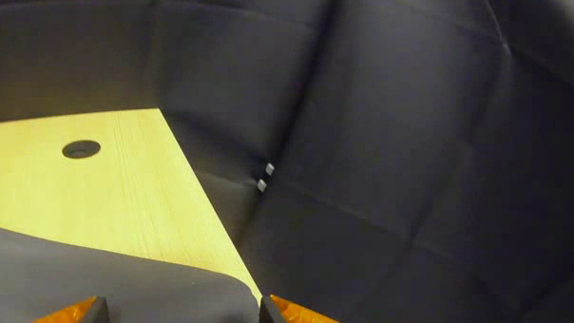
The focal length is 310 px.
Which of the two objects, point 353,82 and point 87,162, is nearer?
point 87,162

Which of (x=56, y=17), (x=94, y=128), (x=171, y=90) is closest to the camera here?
(x=56, y=17)

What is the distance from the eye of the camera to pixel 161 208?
28.6 cm

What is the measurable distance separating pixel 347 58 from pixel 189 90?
0.28 m

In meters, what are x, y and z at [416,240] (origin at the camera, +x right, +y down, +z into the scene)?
(0.213, 0.132, 0.436)

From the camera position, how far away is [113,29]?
0.36 m

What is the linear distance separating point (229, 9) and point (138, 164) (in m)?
0.32

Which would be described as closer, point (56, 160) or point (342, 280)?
point (56, 160)

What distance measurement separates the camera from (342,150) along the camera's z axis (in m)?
0.49

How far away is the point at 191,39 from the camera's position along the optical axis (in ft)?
1.45

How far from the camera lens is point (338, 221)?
1.675ft

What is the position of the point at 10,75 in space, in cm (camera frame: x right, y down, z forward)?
(-39.6, -16.1, 29.8)

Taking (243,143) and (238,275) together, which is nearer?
(238,275)

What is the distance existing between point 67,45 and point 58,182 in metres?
0.24

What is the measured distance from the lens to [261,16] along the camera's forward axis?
0.46 meters

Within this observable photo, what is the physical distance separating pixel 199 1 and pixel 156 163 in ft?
0.97

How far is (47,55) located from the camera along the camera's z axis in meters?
0.32

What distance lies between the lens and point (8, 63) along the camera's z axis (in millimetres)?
283

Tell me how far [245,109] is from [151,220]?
336 mm

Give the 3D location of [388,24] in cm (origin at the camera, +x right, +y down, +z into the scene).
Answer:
(17.3, -22.9, 40.6)

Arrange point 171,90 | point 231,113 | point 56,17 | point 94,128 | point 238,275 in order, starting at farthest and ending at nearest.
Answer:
point 231,113
point 171,90
point 94,128
point 56,17
point 238,275

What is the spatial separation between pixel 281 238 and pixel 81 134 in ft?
1.41

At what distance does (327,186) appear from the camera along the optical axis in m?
0.52
